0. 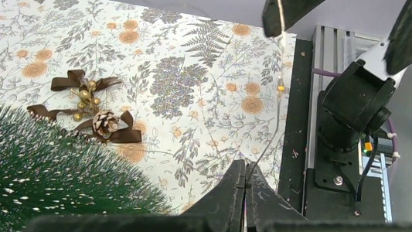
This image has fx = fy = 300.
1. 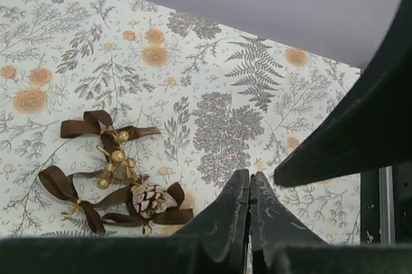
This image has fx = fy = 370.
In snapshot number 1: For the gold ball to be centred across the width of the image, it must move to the right.
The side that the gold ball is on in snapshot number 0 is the left.
